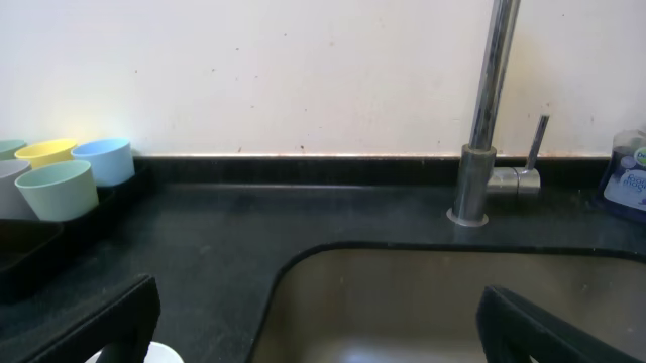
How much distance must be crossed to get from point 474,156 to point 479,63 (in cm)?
14.2

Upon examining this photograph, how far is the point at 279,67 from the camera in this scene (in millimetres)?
452

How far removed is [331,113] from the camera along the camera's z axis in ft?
1.554

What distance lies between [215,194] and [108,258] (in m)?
0.167

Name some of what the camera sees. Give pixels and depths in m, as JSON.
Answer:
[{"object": "faucet", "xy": [485, 111], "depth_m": 0.351}, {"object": "blue bottle", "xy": [629, 172], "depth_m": 0.387}]

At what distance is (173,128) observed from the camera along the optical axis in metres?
0.511

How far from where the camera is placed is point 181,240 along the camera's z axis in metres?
0.402

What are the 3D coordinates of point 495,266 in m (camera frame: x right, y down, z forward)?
(0.180, 0.085, 0.340)

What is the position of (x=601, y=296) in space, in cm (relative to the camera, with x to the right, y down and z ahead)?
(25.5, 10.2, 29.9)

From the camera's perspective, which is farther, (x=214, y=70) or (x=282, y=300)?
(x=214, y=70)

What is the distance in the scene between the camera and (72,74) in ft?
1.600

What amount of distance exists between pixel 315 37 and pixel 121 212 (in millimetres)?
353

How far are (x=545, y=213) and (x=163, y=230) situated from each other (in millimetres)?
486

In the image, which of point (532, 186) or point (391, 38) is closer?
point (532, 186)

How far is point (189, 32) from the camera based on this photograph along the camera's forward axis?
44.3 centimetres

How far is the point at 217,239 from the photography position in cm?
40.0

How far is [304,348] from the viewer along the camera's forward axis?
0.268m

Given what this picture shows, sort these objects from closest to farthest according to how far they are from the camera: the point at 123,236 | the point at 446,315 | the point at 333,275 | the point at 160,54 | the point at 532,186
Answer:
the point at 446,315
the point at 333,275
the point at 532,186
the point at 123,236
the point at 160,54
